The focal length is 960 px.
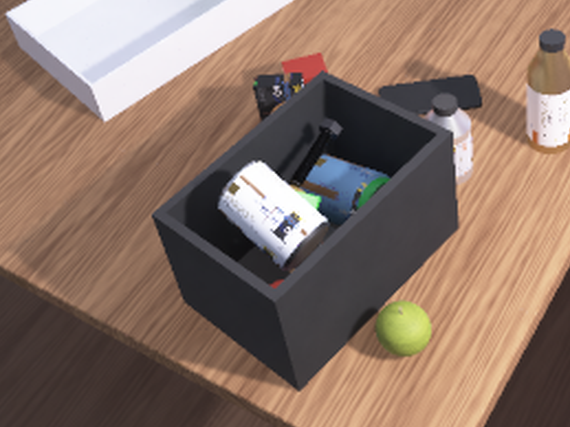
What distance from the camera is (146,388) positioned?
206.4 centimetres

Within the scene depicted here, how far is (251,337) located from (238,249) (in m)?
0.156

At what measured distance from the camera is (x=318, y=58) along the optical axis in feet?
4.659

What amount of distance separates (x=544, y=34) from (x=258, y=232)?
1.457ft

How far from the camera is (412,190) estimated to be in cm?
112.1

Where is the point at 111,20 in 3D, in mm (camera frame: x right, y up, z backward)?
(-308, 341, -1672)

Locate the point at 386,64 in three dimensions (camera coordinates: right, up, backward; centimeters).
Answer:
(15.5, 22.7, -148.2)

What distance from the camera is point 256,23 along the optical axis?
5.251 feet

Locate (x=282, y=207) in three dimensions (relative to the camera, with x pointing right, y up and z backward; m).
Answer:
(-0.003, 0.006, -1.067)

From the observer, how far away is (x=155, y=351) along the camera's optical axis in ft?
3.945

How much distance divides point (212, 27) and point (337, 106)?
0.385 m

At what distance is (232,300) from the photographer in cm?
110.3

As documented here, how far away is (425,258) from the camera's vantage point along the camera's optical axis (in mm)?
1225

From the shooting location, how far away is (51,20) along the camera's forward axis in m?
1.680

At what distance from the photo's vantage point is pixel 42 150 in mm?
1475
